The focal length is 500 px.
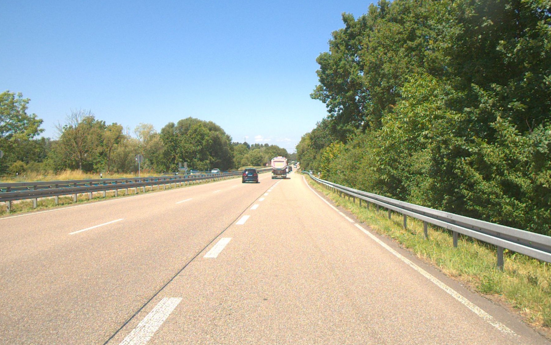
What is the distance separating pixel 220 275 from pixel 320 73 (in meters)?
31.4

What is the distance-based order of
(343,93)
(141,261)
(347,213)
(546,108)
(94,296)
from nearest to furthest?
(94,296)
(141,261)
(546,108)
(347,213)
(343,93)

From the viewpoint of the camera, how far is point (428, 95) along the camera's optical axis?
63.0 ft

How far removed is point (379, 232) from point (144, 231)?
609 cm

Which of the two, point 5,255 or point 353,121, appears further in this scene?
point 353,121

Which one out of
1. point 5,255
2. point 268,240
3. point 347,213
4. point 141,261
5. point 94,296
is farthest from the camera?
point 347,213

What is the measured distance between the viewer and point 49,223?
14.9 metres

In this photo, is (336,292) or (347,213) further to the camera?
(347,213)

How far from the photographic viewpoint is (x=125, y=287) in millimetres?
6749

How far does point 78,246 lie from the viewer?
1037cm

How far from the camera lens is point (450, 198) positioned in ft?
44.2

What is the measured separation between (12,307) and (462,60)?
1183cm

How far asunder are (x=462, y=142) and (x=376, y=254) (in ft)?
12.0

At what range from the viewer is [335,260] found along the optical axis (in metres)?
8.91

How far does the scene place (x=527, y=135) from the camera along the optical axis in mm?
9237

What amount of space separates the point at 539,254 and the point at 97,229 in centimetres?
1096

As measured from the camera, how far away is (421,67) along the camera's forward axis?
77.1 ft

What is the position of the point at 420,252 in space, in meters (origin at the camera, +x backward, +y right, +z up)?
(-9.36, 2.72, -1.43)

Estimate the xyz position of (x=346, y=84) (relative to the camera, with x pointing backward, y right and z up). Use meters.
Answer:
(-39.80, 5.69, 6.73)

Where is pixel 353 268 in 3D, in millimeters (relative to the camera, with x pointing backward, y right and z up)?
(-8102, 1270, -1491)

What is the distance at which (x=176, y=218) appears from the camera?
55.1ft

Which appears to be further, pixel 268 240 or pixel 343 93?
pixel 343 93

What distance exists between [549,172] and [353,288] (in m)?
4.76
